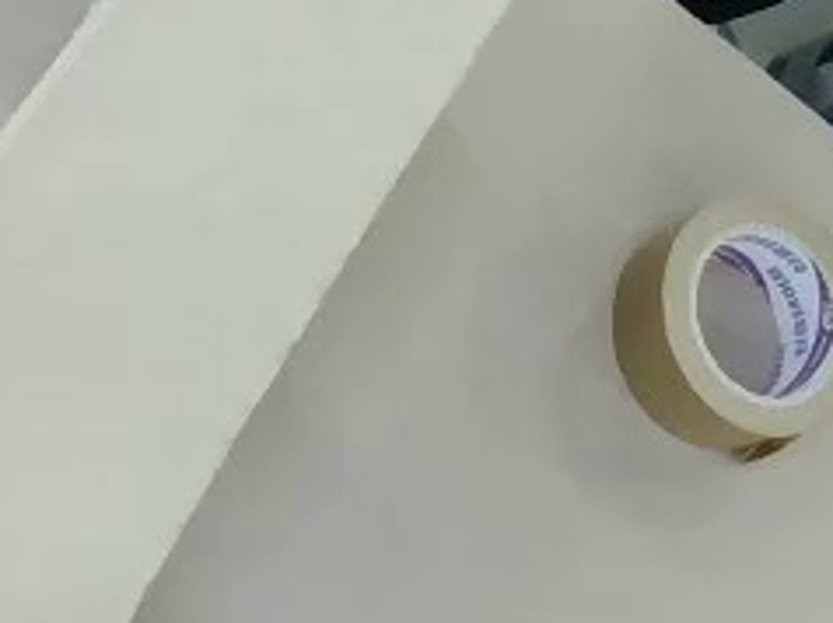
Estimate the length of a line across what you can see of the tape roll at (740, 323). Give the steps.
True size: about 10.6 cm
Opposite edges: (684, 225), (799, 437)
Size in pixels = sqrt((799 - 684)^2 + (437 - 225)^2) = 241 px
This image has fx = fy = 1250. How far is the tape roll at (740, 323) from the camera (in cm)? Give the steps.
Depth = focal length * true size / size in pixels = 1250 * 10.6 / 241 = 55.0 cm
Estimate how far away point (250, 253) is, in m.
0.389
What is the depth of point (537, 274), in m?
0.561
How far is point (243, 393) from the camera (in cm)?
37.4
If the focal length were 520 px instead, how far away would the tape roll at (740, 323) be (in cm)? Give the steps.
Depth = focal length * true size / size in pixels = 520 * 10.6 / 241 = 22.9 cm
